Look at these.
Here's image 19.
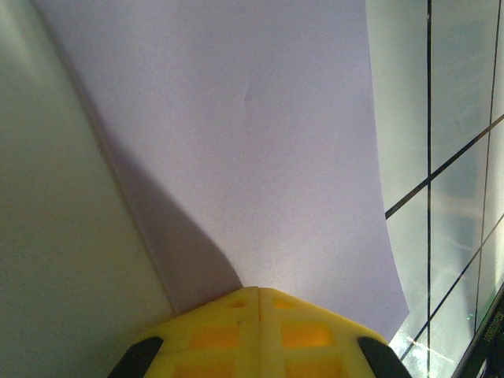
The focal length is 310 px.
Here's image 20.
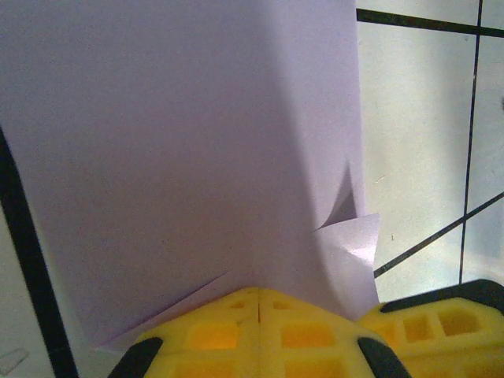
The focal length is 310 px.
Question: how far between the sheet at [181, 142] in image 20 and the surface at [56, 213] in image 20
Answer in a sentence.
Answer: A straight line from the sheet at [181, 142] in image 20 to the surface at [56, 213] in image 20 would be 31 millimeters long.

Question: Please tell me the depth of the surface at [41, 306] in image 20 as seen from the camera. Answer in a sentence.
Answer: The surface at [41, 306] in image 20 lies at roughly 63 millimeters from the camera.

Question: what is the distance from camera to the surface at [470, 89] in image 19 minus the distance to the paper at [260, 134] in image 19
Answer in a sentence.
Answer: From the viewpoint, the surface at [470, 89] in image 19 is farther than the paper at [260, 134] in image 19 by approximately 96 millimeters.

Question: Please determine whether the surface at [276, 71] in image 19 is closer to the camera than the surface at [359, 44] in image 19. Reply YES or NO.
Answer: YES

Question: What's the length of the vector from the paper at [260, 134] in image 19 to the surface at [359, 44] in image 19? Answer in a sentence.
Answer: The surface at [359, 44] in image 19 lies at a distance from the paper at [260, 134] in image 19 of about 55 millimeters.

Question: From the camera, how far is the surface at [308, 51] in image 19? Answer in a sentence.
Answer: The surface at [308, 51] in image 19 appears at a camera distance of 93 millimeters.

